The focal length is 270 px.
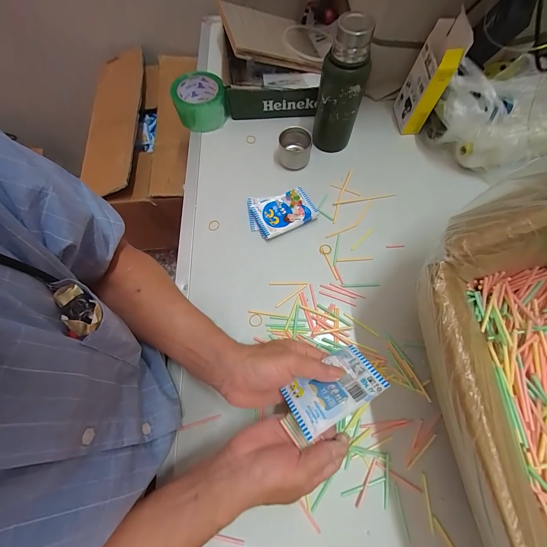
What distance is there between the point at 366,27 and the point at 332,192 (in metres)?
0.233

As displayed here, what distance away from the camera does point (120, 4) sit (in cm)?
74.7

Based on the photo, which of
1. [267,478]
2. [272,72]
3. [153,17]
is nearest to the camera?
[267,478]

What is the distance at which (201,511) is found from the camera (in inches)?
10.01

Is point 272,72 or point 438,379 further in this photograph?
point 272,72

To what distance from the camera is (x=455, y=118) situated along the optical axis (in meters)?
0.478

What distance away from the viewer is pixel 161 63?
0.808 metres

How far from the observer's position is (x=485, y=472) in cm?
20.7

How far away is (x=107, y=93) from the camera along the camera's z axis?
37.73 inches

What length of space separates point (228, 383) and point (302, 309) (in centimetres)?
18.2

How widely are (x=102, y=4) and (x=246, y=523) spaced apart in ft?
4.070

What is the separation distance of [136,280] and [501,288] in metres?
0.447

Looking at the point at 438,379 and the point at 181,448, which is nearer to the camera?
the point at 438,379

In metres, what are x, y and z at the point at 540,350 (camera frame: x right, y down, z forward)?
(0.298, 0.086, 0.300)

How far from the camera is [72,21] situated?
824 millimetres

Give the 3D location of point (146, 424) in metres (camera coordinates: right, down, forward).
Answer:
(-0.136, 0.162, 0.289)

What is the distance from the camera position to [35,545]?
0.176m

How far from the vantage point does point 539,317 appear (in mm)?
306

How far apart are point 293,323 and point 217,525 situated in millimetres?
249

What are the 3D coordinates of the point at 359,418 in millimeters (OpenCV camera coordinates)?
(121, 203, 375)

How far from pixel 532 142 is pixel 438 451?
0.547 m

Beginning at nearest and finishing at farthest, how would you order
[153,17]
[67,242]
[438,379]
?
[67,242]
[438,379]
[153,17]

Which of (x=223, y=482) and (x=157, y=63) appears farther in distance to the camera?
(x=157, y=63)
